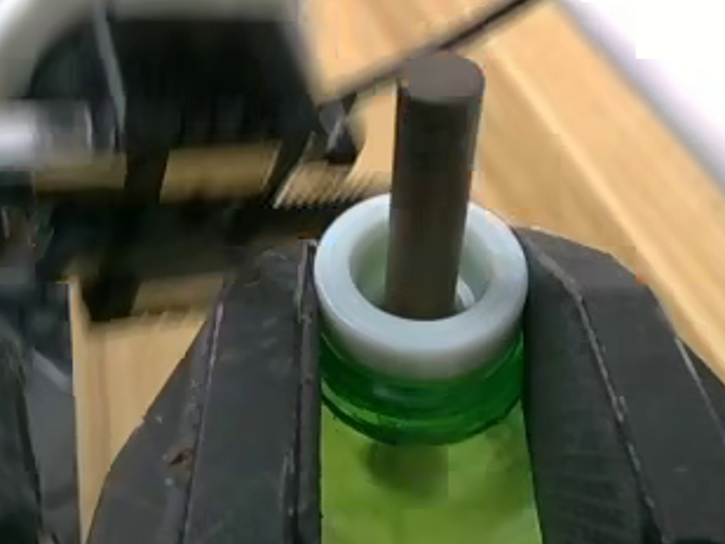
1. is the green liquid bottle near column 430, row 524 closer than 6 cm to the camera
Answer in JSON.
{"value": false}
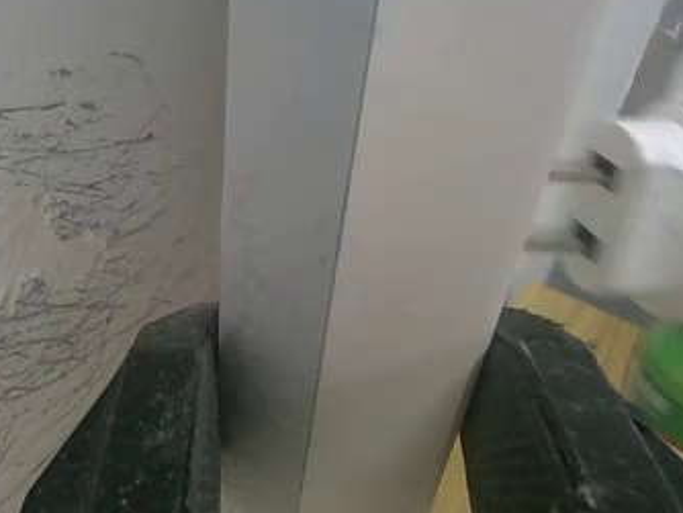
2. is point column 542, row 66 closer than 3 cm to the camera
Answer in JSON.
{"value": false}
